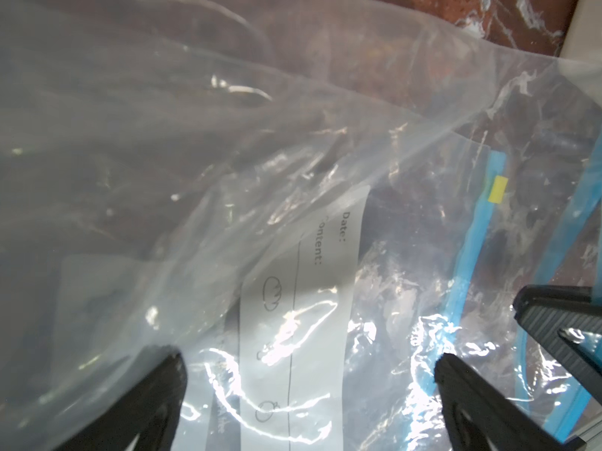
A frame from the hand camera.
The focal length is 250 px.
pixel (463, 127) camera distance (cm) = 12.5
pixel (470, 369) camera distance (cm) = 8.1
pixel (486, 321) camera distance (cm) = 17.8
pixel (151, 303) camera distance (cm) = 8.8
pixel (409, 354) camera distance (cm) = 15.3
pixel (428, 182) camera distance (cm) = 12.5
